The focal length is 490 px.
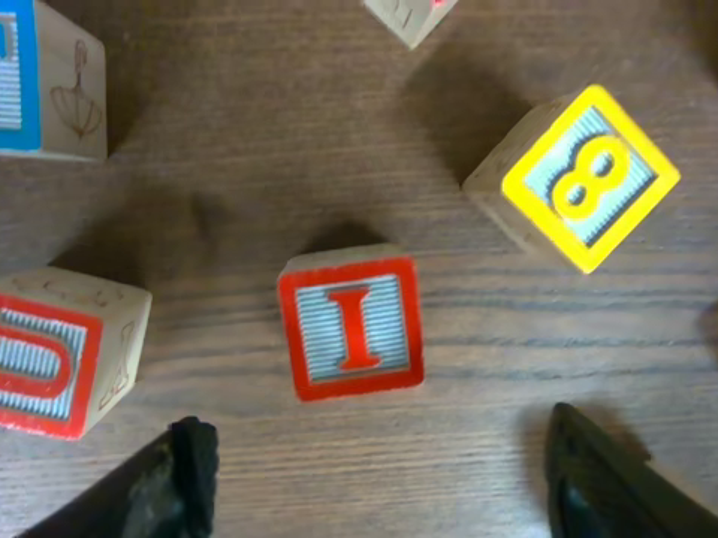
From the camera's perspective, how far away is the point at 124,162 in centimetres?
12.9

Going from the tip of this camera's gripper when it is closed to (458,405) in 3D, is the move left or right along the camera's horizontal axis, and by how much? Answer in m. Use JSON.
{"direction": "right", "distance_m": 0.030}

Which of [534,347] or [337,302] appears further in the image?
[534,347]

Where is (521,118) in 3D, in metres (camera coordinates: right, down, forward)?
(0.045, -0.041, 0.133)

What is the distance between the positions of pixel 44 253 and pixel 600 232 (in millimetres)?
142

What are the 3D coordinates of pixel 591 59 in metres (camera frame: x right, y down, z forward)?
(0.064, -0.057, 0.131)

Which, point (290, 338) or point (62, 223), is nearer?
point (290, 338)

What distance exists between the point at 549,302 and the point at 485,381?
0.098 ft

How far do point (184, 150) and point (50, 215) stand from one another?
4.1cm

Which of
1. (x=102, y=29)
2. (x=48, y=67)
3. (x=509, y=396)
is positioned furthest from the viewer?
(x=509, y=396)

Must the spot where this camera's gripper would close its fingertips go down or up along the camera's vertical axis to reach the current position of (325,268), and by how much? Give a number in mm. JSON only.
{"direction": "up", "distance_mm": 34}

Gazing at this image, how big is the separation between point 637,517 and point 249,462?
0.364 ft

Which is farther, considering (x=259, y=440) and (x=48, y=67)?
(x=259, y=440)

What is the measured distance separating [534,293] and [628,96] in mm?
61

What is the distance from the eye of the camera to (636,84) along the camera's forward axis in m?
0.133

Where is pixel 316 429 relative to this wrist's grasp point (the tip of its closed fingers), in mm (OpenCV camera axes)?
(-13, 14, 48)

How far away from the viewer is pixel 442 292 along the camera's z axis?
139mm

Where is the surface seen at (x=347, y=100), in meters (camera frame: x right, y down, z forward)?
(-0.003, -0.045, 0.130)

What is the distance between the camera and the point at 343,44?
0.128 meters

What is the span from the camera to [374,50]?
0.128m

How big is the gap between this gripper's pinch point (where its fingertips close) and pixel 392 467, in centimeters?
5.8

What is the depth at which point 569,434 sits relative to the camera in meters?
0.081

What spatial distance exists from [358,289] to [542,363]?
70 millimetres

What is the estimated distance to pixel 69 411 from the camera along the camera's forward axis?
0.354 ft

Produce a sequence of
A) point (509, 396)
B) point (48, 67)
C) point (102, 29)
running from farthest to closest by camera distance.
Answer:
1. point (509, 396)
2. point (102, 29)
3. point (48, 67)

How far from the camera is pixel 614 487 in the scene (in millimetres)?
66

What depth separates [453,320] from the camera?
5.52 inches
